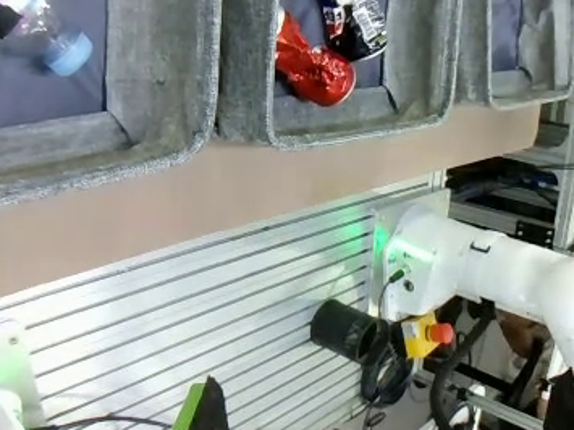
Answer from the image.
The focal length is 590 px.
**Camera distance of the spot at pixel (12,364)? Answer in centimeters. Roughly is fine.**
55 cm.

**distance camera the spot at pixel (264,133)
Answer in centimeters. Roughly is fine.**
45 cm.

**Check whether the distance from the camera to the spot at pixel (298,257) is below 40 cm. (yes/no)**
No.

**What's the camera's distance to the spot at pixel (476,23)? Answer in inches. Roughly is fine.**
26 in.

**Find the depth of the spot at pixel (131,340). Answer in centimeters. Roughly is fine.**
67 cm.

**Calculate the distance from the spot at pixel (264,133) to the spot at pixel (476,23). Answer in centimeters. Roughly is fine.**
37 cm.

